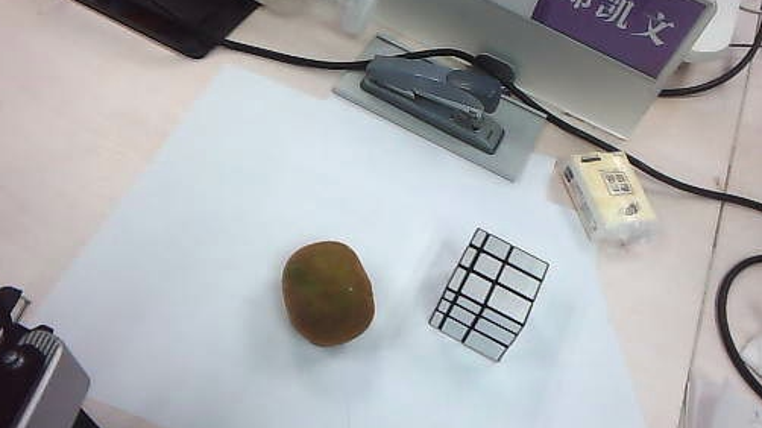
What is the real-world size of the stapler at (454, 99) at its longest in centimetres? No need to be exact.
11 centimetres
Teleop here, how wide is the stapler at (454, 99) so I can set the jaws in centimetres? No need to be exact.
5 centimetres
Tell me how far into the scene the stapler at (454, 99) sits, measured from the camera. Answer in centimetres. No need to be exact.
59 centimetres
